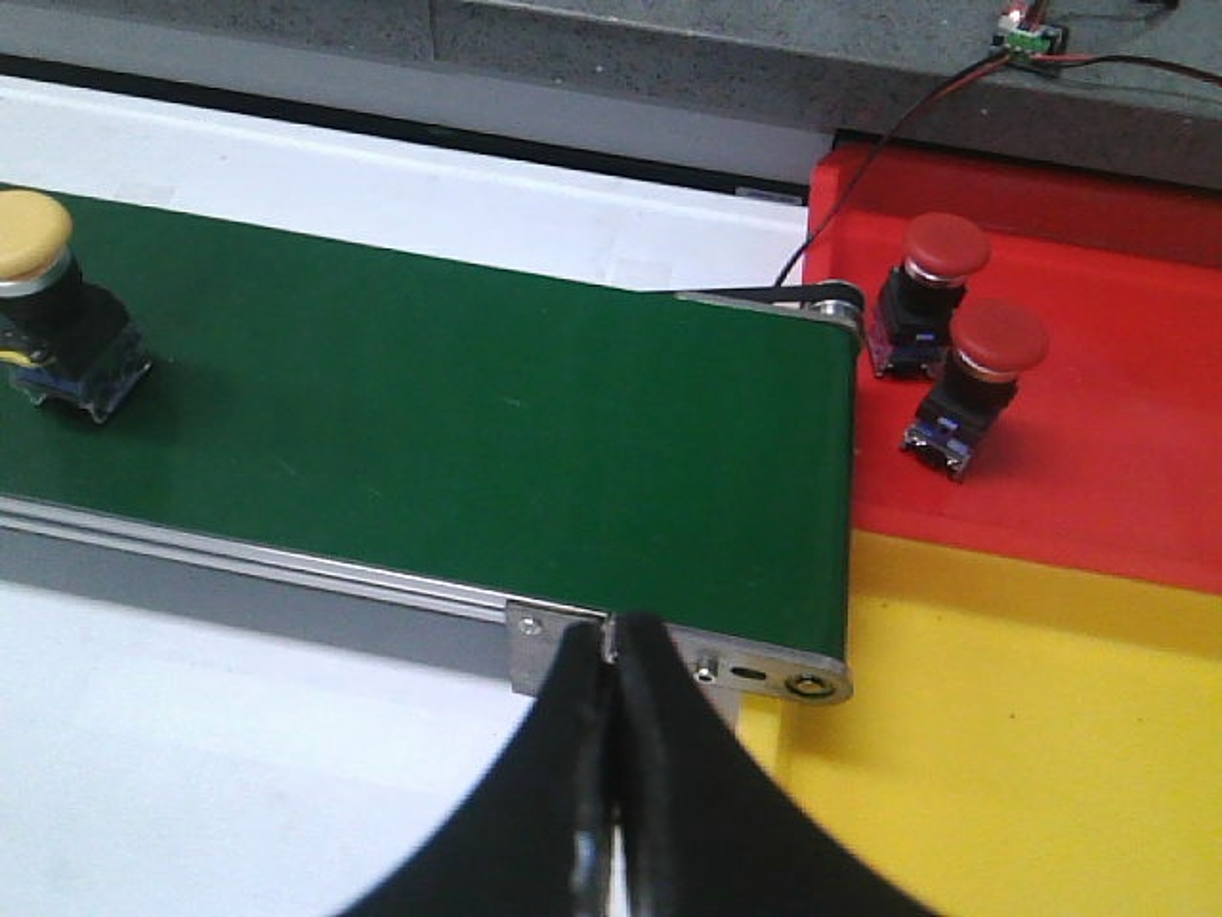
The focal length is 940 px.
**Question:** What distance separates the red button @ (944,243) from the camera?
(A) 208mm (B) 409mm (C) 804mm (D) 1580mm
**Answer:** (B)

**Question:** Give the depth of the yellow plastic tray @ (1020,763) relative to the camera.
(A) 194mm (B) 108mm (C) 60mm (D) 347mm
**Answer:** (D)

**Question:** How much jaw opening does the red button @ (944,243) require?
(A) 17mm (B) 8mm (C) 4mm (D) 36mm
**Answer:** (D)

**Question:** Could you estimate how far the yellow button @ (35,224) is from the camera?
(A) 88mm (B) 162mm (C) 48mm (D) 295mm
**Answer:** (D)

